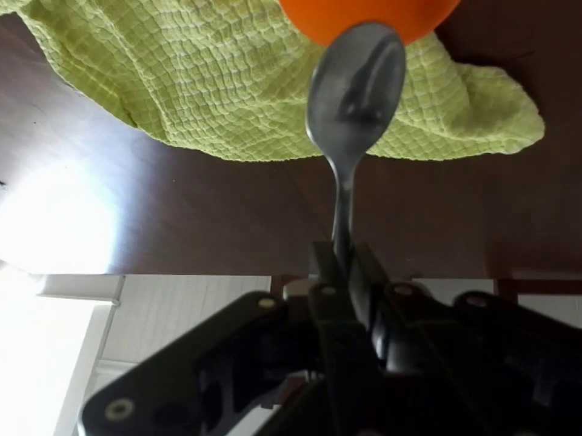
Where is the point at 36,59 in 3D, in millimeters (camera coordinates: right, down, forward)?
(-211, -131, 357)

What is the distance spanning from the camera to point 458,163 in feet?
1.404

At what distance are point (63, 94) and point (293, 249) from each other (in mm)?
379

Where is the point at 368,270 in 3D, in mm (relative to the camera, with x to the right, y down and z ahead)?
(25, 17, 145)

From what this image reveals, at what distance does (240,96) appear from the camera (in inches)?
12.14

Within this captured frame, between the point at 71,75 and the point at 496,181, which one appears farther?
the point at 496,181

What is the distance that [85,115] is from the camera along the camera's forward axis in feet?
1.376

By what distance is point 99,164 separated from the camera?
0.502 meters

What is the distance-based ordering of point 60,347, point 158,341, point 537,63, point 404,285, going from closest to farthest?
1. point 404,285
2. point 537,63
3. point 158,341
4. point 60,347

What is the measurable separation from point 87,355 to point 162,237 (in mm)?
1093

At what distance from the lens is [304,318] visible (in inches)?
4.82

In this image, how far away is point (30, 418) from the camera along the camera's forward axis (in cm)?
152.3

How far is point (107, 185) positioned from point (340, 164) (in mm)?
467

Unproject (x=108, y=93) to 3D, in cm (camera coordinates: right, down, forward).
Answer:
(-15.4, -10.5, 36.6)

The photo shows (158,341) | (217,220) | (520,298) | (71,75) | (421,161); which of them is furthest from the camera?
(158,341)

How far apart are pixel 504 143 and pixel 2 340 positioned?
6.359 ft

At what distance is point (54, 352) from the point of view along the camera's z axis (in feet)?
5.218

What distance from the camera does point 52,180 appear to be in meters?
0.553

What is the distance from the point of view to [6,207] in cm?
65.9

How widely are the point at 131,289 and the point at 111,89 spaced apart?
4.449 ft

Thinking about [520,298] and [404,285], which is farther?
[520,298]

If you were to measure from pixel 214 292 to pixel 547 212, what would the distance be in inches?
45.14

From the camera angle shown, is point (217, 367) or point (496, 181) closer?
point (217, 367)
